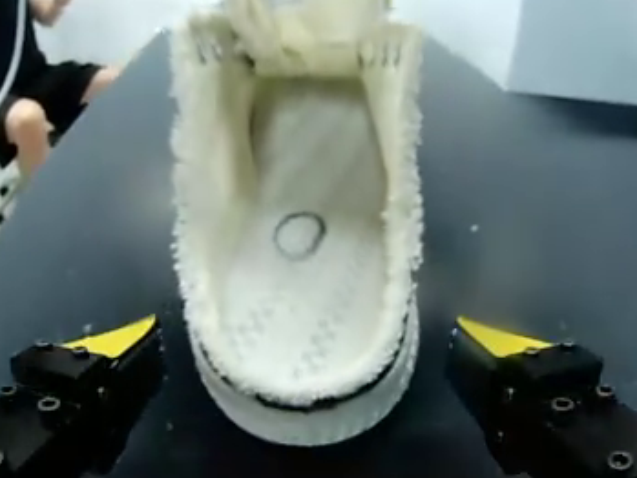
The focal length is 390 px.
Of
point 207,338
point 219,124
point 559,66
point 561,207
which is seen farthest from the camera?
point 559,66

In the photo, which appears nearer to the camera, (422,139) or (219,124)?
(219,124)

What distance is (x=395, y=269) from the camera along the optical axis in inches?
4.19

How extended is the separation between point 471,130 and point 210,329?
0.798 ft

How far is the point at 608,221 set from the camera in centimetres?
19.2

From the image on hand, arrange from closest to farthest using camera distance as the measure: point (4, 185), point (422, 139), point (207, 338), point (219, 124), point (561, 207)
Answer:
point (207, 338), point (219, 124), point (561, 207), point (422, 139), point (4, 185)

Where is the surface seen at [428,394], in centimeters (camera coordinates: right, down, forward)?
(3.9, 5.7, 12.8)

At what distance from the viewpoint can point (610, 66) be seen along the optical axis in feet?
1.001

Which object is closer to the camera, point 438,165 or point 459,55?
point 438,165

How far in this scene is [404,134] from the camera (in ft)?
0.379

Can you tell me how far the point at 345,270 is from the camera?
6.09 inches

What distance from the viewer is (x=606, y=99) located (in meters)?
0.335

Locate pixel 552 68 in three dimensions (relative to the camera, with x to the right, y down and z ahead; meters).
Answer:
(0.234, -0.161, 0.305)

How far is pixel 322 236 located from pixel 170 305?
72 millimetres

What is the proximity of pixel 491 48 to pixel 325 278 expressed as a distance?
1.025 feet

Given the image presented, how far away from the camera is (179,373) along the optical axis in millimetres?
132

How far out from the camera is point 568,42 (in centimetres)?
28.4

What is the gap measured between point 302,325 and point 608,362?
0.135 meters

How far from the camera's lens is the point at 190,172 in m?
0.117

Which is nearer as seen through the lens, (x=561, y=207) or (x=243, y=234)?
(x=243, y=234)

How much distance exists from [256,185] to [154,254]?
0.062m

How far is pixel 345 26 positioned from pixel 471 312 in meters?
0.147

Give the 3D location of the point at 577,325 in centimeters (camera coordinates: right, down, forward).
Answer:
(11.6, 4.3, 14.3)
